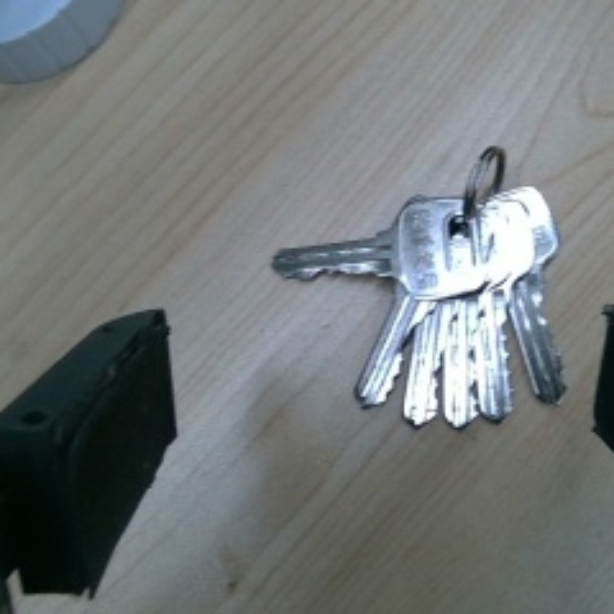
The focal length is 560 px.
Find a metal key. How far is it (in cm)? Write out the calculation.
Position in the image: (541, 351)
Edge pixels: (531, 187), (539, 397)
Apparent span = sqrt((539 - 531)**2 + (397 - 187)**2) = 210 px
True span ~ 5.1 cm
Distance = focal length * true span / apparent span = 560 * 5.1 / 210 = 13.6 cm
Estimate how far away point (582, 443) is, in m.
0.124
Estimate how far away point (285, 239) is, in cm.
14.3
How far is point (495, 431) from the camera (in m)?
0.127
